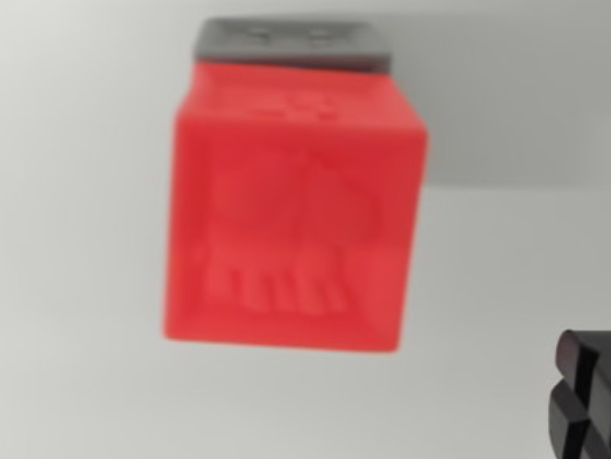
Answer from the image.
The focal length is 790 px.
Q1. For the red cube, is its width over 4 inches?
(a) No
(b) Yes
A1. a

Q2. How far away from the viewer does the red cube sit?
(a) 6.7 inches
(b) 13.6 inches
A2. a

